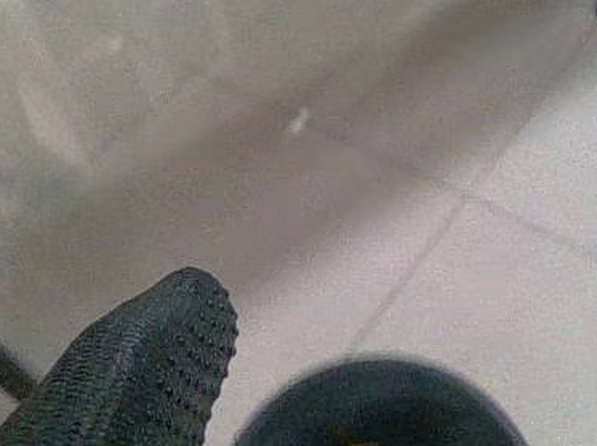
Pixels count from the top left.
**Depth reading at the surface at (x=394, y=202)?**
Roughly 92.1 cm.

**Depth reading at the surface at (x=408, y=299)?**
Roughly 83.4 cm.

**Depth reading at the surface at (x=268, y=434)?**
Roughly 52.4 cm.

